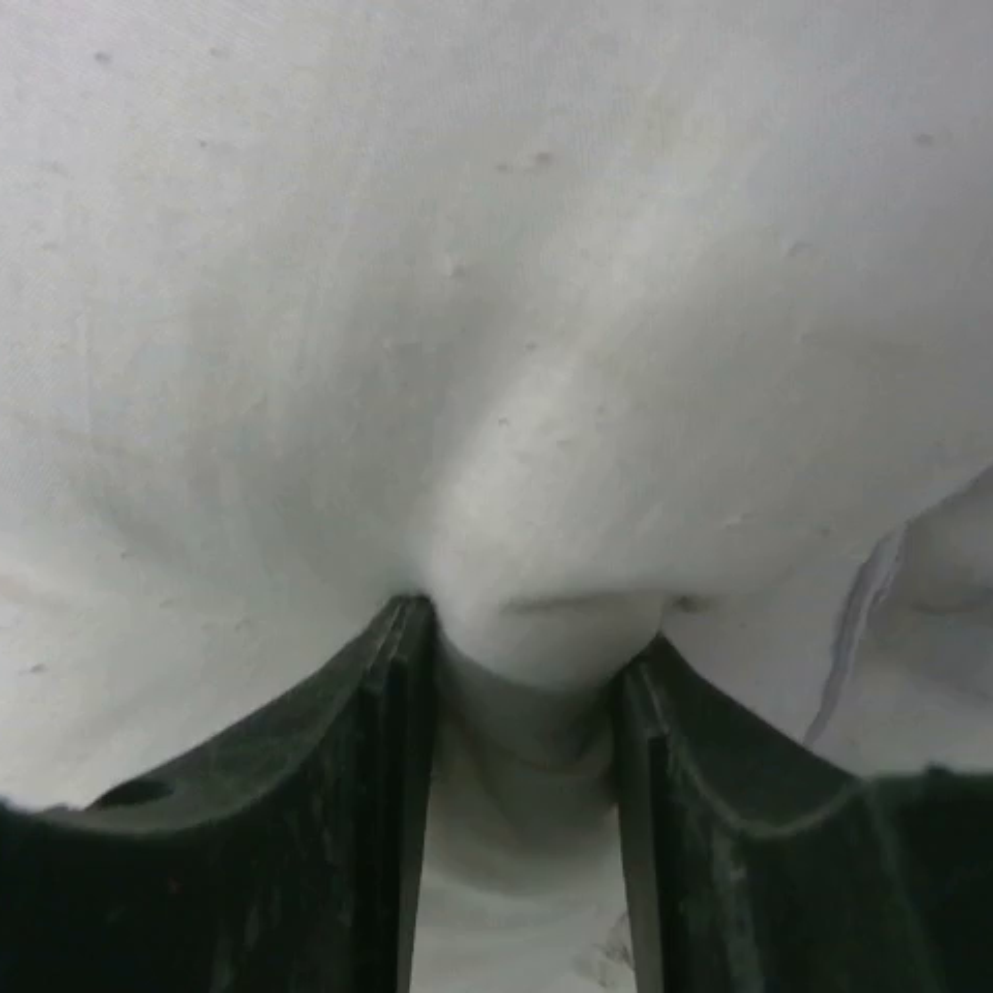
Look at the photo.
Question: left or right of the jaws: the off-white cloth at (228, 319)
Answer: Left.

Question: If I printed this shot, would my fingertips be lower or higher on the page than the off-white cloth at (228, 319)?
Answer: Lower.

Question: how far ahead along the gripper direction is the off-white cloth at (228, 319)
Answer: 42mm.

